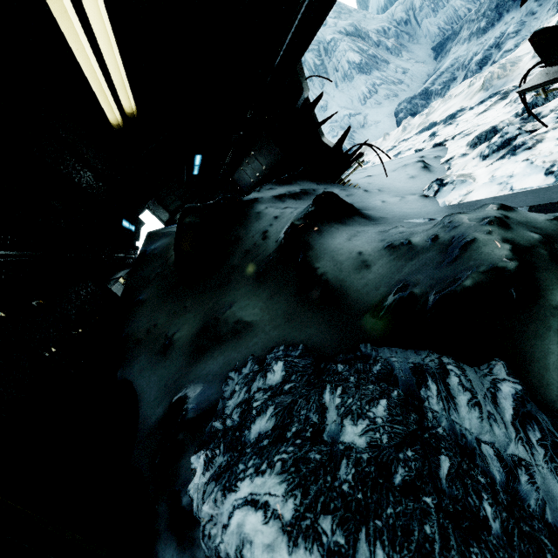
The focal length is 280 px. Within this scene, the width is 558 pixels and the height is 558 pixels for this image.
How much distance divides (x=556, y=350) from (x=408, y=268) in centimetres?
87

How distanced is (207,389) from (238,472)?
1.38 metres

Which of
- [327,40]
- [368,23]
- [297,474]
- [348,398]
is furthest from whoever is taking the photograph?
[368,23]

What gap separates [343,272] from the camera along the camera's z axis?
227 cm

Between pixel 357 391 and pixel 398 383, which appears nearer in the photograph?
pixel 357 391

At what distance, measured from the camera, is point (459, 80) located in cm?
1639

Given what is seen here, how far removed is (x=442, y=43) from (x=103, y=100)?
29626 millimetres

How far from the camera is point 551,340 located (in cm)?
135

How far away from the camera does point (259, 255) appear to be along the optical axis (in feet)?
9.92

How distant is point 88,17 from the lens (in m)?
1.89

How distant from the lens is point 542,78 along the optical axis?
2793mm

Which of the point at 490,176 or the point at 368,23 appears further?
the point at 368,23

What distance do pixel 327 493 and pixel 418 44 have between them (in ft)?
107

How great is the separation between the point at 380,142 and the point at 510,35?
7656mm

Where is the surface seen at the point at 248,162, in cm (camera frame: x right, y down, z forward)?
(-68, -262, 627)

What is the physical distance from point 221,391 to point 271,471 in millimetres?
1367

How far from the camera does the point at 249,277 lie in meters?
2.88

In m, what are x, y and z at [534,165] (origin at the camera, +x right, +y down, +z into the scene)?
(2.67, -1.19, 2.92)

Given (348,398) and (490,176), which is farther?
(490,176)

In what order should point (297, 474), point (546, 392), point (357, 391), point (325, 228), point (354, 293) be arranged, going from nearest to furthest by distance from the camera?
point (297, 474) < point (357, 391) < point (546, 392) < point (354, 293) < point (325, 228)

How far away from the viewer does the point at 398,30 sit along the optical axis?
79.5 ft

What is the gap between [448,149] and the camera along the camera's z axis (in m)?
5.82

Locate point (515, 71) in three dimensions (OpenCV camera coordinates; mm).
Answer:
(7788, -6842, 9180)
